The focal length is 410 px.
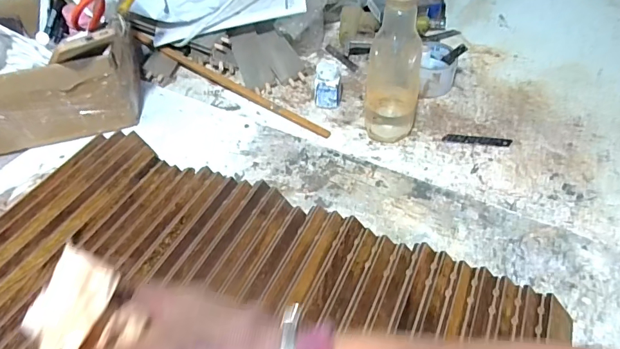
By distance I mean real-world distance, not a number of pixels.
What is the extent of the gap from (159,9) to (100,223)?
45.0 centimetres

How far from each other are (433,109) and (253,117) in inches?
12.04

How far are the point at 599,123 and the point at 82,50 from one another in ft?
2.55

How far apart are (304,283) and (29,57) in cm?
58.6

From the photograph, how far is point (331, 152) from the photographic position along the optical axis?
0.61 m

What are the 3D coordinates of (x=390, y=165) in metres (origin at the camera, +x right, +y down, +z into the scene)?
(0.118, -0.014, 0.612)

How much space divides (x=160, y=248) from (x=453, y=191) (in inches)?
14.79

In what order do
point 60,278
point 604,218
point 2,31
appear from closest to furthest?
point 60,278 → point 604,218 → point 2,31

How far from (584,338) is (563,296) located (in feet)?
0.15

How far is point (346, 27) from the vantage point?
827mm

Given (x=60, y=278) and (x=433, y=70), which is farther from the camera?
(x=433, y=70)

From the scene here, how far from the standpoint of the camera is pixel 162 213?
1.619ft

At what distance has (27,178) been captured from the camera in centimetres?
59.4

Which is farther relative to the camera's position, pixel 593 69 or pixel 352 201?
pixel 593 69

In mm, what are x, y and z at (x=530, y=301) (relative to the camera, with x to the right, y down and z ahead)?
(215, 123, 404)

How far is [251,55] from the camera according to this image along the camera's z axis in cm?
76.5

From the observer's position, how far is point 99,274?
223mm

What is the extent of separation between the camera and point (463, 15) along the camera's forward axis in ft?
3.05

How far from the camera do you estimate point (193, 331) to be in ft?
0.72

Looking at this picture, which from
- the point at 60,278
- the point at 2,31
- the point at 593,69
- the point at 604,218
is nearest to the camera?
the point at 60,278

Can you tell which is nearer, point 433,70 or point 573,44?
point 433,70

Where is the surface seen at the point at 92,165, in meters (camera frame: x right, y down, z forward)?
(-0.288, -0.011, 0.548)

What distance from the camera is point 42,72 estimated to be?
0.59 m
